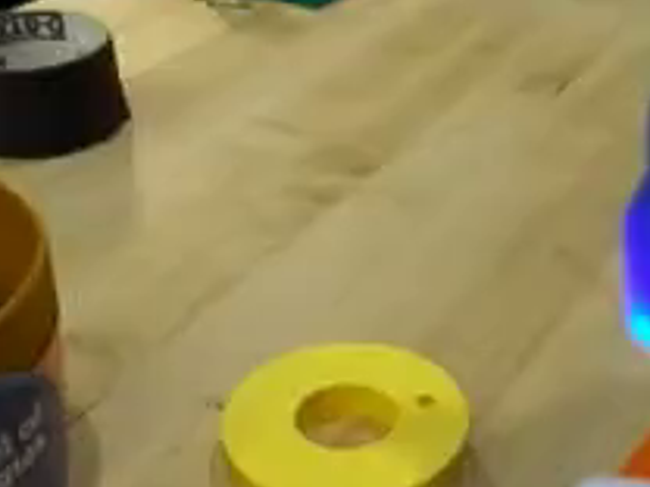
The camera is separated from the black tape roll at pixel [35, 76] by 60.4 cm.
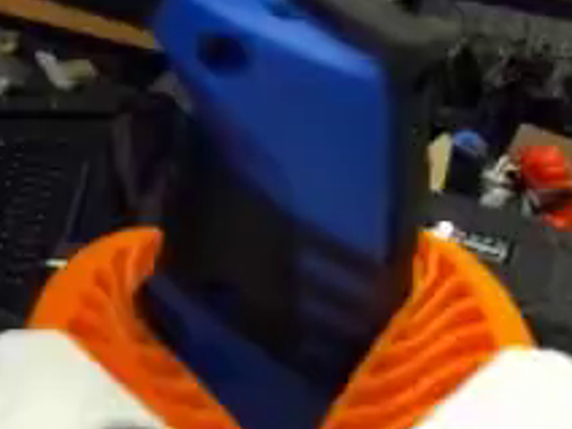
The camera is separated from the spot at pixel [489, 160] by 111.8 cm.
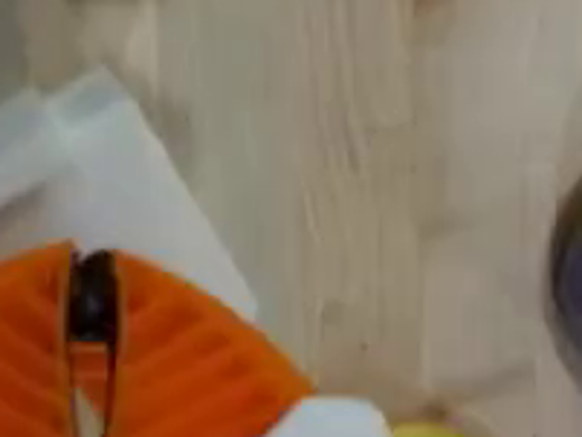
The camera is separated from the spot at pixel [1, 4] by 35.1 cm.
